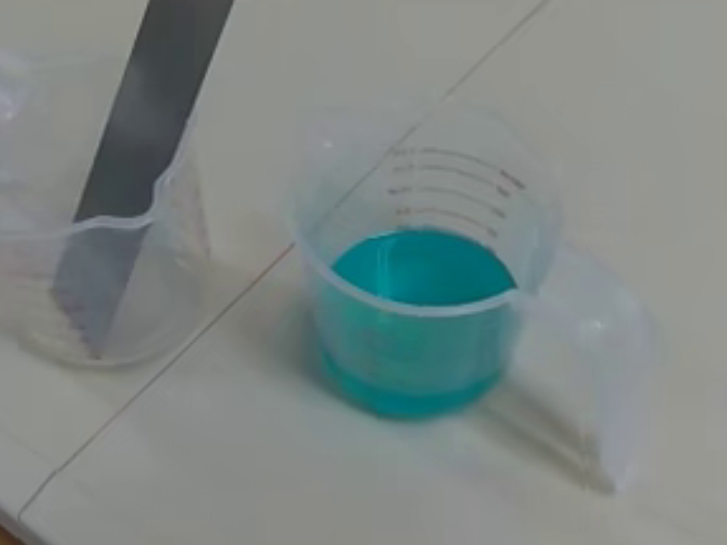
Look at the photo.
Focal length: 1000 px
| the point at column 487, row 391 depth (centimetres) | 38.5 |
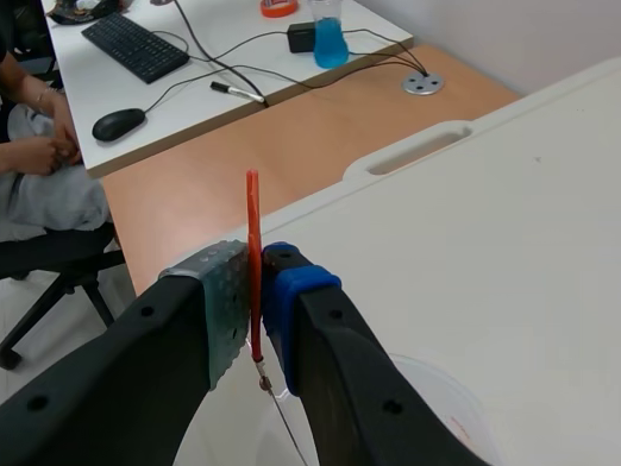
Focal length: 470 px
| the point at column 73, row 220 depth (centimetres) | 97.1 |
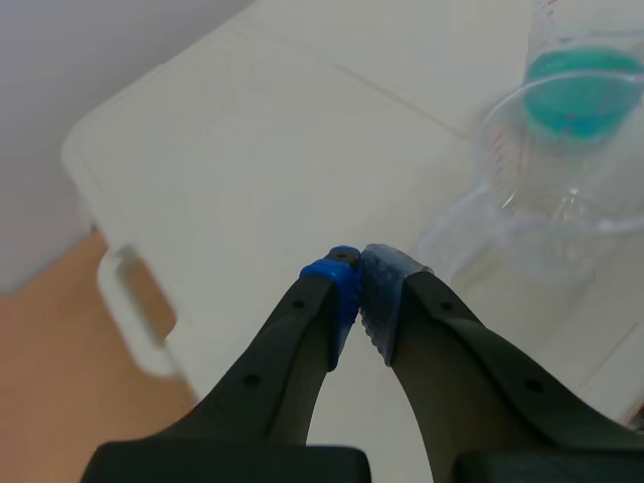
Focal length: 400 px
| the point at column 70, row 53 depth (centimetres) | 52.0 |
